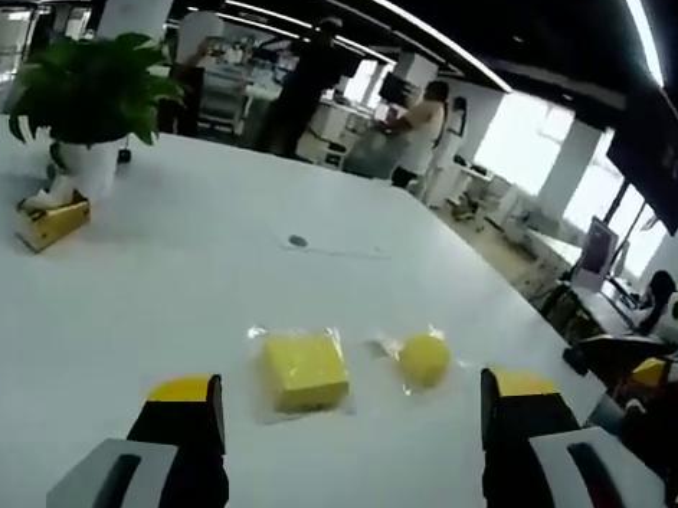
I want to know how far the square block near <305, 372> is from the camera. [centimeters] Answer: 32.2 cm
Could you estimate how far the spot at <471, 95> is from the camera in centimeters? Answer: 541.1 cm
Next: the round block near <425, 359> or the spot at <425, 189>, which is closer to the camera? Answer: the round block near <425, 359>
